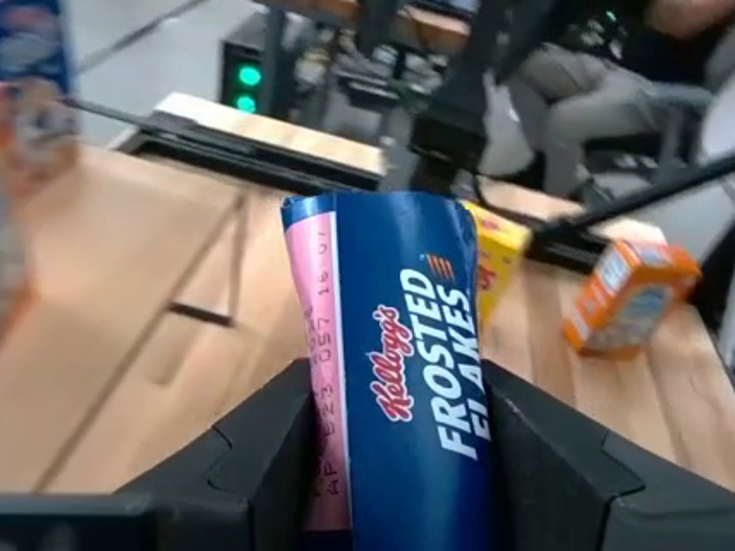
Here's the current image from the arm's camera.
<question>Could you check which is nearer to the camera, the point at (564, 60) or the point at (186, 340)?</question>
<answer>point at (186, 340)</answer>
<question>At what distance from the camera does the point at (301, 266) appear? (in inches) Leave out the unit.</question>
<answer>4.0</answer>
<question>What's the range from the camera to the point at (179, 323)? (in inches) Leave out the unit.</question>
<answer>19.7</answer>
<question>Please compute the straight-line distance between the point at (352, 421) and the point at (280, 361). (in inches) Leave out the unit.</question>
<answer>16.5</answer>
